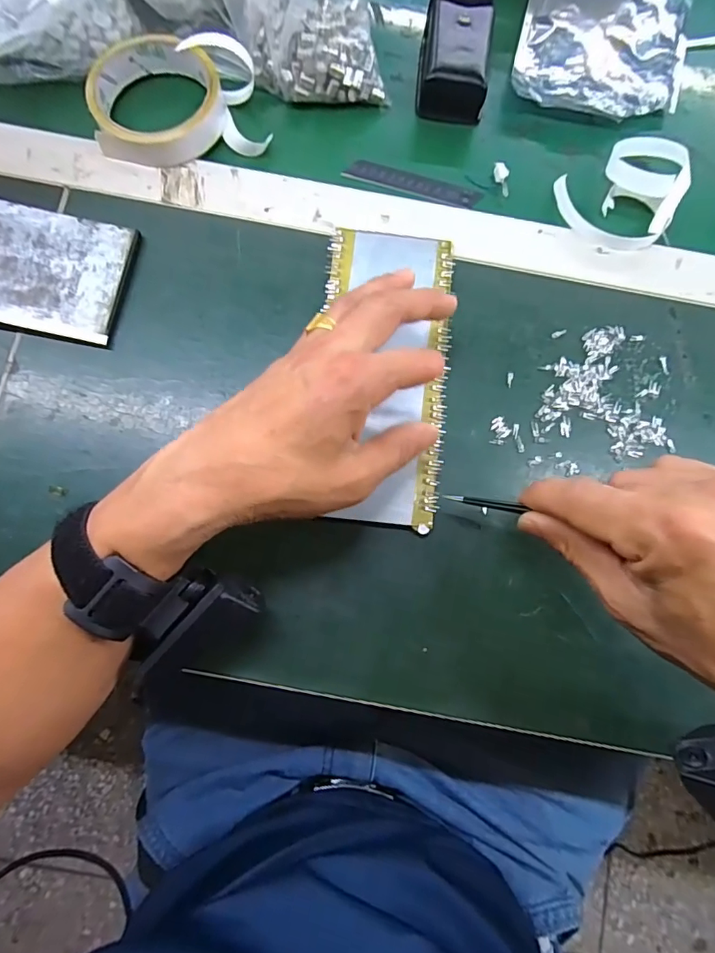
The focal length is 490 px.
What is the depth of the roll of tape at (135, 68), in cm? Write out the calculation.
Edge pixels: (85, 100), (224, 100)
Physical size ~ 9.8 cm
Apparent size = 224 - 85 = 139 px
Distance = focal length * physical size / apparent size = 490 * 9.8 / 139 = 34.5 cm
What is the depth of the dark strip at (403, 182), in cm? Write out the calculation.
Edge pixels: (348, 167), (478, 203)
Physical size ~ 10.0 cm
Apparent size = sqrt((478 - 348)**2 + (203 - 167)**2) = 135 px
Distance = focal length * physical size / apparent size = 490 * 10.0 / 135 = 36.3 cm
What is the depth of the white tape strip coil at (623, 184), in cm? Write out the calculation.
Edge pixels: (552, 186), (690, 186)
Physical size ~ 9.8 cm
Apparent size = 690 - 552 = 138 px
Distance = focal length * physical size / apparent size = 490 * 9.8 / 138 = 34.8 cm
